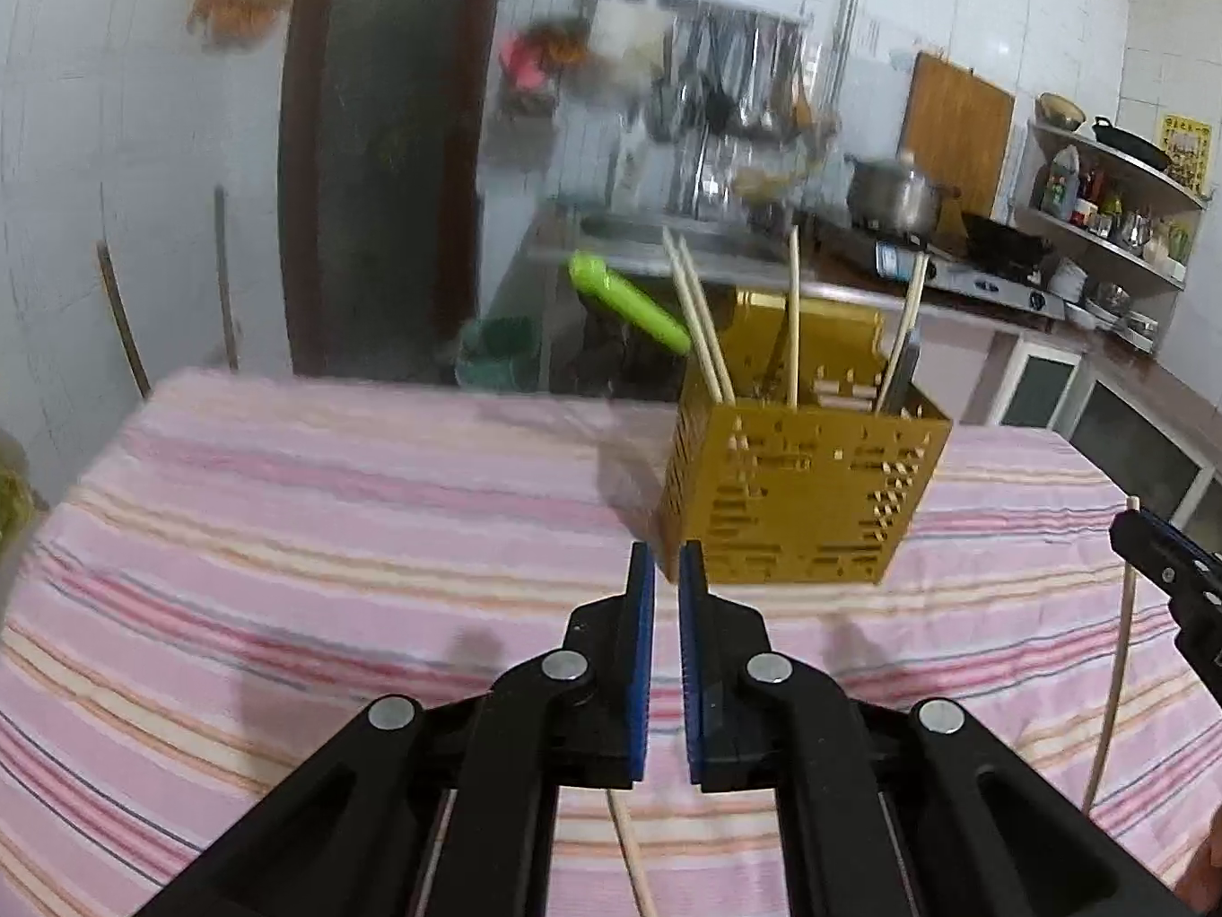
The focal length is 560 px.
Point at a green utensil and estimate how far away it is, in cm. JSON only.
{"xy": [592, 275], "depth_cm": 27.7}
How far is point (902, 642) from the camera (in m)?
0.30
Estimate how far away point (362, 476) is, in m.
0.35
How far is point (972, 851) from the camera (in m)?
0.04
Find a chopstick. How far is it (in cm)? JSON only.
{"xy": [1130, 574], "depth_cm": 16.4}
